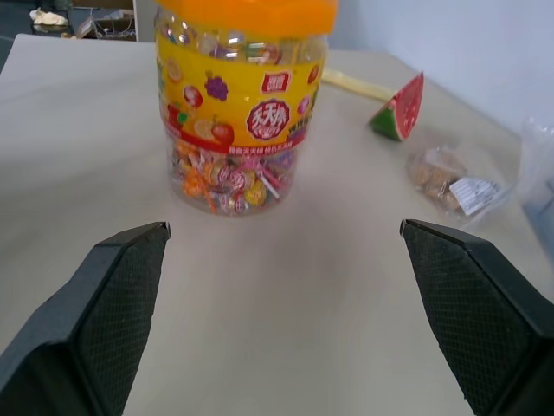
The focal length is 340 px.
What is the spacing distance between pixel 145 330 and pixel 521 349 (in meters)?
0.08

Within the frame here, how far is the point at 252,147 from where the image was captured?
26.2 centimetres

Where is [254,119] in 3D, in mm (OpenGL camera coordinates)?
(-12, 63, -246)

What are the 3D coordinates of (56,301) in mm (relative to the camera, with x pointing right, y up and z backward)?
(-38, -17, -61)

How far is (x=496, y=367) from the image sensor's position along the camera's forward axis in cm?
6.2

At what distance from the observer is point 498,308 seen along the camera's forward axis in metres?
0.06

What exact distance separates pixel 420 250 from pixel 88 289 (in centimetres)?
8.1

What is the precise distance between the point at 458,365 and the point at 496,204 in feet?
1.11

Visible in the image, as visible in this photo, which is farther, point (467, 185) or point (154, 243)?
point (467, 185)

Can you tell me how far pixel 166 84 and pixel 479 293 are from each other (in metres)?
0.24

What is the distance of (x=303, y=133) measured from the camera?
0.941 ft

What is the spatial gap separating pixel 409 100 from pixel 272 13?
30.3 centimetres

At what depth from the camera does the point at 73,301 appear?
0.06 metres

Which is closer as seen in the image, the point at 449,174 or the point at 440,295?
the point at 440,295

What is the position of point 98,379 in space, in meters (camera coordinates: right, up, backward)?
(-0.031, -0.031, -0.061)

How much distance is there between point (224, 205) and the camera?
0.30 metres

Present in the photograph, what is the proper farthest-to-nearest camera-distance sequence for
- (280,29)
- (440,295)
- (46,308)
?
(280,29) → (440,295) → (46,308)

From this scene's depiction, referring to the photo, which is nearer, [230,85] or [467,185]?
[230,85]

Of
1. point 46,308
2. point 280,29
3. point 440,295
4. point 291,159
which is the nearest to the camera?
point 46,308

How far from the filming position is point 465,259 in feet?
0.23

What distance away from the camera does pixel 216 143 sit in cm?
25.8

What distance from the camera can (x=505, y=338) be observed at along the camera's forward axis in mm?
60

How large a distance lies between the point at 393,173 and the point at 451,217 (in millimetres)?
79
